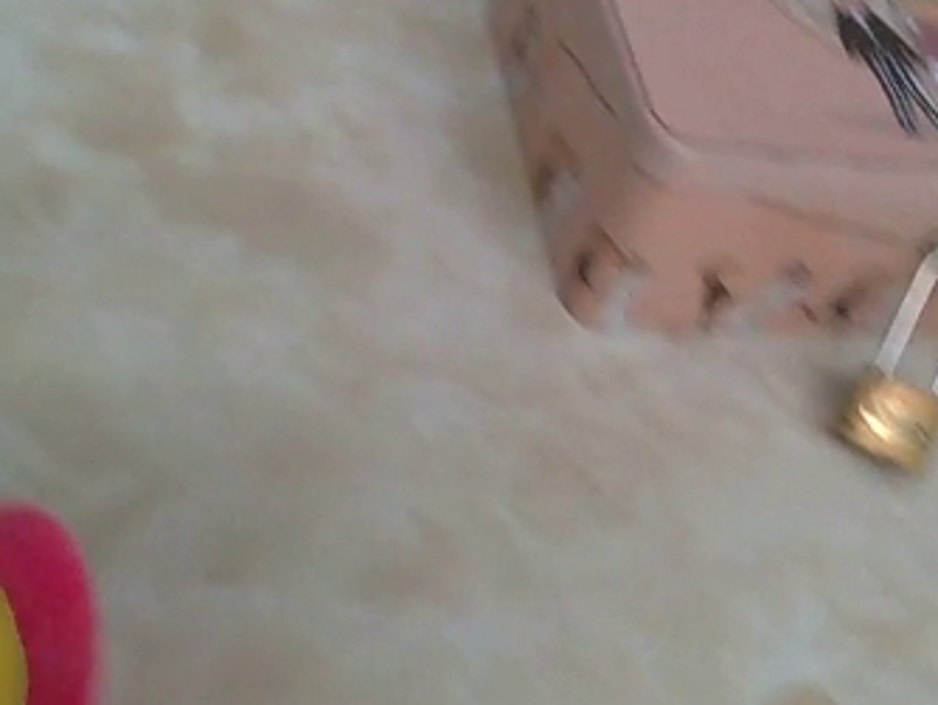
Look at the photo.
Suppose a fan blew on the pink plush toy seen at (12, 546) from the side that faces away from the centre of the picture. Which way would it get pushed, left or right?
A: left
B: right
B
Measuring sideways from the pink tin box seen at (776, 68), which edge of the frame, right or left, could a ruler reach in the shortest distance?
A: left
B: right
B
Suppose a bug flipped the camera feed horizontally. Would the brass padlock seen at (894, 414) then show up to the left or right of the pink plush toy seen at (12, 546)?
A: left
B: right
A
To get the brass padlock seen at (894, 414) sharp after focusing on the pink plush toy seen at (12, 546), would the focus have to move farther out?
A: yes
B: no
A
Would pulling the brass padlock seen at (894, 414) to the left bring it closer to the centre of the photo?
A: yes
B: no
A
